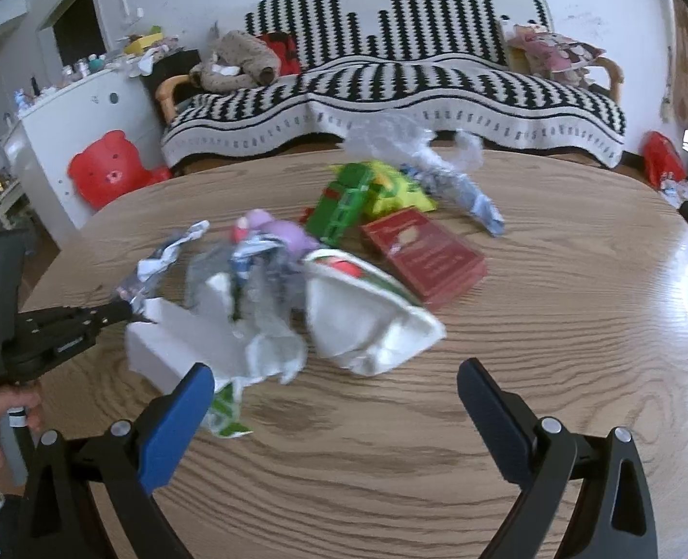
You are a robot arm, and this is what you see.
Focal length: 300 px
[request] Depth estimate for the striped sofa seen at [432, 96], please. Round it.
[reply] 68 cm
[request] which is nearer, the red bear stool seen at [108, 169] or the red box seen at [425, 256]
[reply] The red box
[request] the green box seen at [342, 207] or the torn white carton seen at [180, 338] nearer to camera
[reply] The torn white carton
